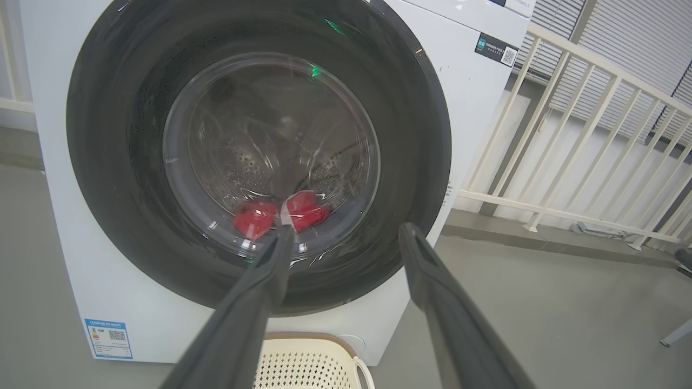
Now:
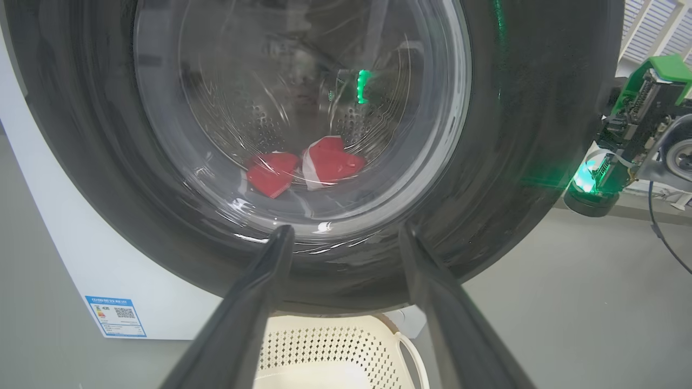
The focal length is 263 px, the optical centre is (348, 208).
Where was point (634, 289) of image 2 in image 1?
[585, 324]
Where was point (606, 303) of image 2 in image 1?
[557, 336]
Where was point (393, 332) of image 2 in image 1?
[352, 356]
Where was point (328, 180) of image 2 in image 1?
[300, 222]
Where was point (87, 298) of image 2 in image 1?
[86, 321]
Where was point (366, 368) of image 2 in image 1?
out of view
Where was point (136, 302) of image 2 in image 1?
[129, 325]
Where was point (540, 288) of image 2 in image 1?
[497, 321]
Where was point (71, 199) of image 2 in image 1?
[90, 237]
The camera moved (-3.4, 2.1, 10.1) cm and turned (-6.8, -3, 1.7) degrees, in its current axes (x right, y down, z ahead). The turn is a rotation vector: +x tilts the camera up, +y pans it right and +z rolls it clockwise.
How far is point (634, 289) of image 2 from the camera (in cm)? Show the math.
Same point in image 1: (585, 324)
Lens distortion: too large to triangulate
Estimated depth ≈ 90.2 cm
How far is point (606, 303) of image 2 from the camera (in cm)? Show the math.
Same point in image 1: (557, 336)
Lens distortion: too large to triangulate
Estimated depth ≈ 81.9 cm
